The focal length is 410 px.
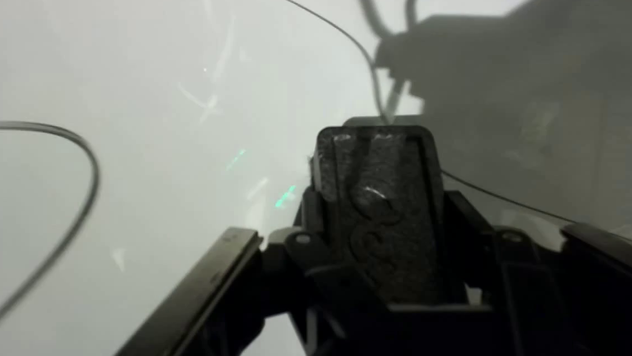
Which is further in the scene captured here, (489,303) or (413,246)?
(413,246)

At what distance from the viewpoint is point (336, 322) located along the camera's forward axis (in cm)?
8.4

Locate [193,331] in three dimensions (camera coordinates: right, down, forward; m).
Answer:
(-0.026, 0.032, 0.085)

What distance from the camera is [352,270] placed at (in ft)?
0.330

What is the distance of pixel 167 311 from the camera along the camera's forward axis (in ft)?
0.300

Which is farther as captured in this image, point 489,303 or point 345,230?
point 345,230

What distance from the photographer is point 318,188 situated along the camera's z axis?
6.30 inches

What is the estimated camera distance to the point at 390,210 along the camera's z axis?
0.156 m

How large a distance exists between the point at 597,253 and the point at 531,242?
0.053ft

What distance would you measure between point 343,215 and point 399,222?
0.021 meters

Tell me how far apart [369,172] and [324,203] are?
2.4 centimetres

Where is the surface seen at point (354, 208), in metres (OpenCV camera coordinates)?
(0.015, 0.012, 0.157)

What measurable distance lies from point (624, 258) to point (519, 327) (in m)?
0.055

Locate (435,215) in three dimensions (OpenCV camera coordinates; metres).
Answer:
(0.046, 0.014, 0.157)

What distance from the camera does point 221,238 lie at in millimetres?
118

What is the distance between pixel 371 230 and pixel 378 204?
0.011 metres

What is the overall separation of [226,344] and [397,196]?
86 mm

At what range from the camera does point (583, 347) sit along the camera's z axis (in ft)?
0.247

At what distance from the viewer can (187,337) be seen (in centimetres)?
8.4

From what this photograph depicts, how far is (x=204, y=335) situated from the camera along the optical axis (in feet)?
0.286
